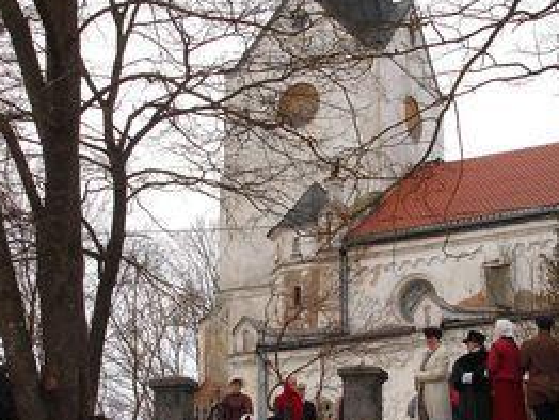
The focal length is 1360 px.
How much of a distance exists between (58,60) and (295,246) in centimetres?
3560

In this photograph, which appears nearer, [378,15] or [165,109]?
[165,109]

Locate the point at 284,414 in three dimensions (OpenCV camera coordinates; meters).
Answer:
(0.06, 2.30, 15.15)

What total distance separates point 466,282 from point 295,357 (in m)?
6.61

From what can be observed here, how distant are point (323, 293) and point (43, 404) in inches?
1345

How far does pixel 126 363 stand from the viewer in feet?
128

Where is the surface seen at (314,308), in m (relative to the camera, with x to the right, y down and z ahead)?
(1.18, 3.29, 45.46)

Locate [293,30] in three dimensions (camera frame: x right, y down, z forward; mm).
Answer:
(177, -2215, 17095)

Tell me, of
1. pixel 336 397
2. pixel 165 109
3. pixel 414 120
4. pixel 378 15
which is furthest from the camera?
pixel 378 15

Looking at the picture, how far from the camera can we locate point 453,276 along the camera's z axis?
48.1 metres

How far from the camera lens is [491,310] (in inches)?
1729

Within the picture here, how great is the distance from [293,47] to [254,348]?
3299 centimetres

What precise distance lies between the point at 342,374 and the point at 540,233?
33.0 meters

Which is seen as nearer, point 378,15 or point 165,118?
point 165,118

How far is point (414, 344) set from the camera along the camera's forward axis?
4564cm

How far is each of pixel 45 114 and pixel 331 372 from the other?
30837 mm

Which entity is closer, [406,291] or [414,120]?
[414,120]

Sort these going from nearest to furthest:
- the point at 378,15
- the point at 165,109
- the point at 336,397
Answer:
the point at 165,109 → the point at 336,397 → the point at 378,15

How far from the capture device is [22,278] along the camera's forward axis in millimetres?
20666

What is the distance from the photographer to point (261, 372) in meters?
48.4

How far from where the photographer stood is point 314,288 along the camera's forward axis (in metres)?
49.7

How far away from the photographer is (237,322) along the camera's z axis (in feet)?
174

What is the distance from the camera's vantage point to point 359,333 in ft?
154
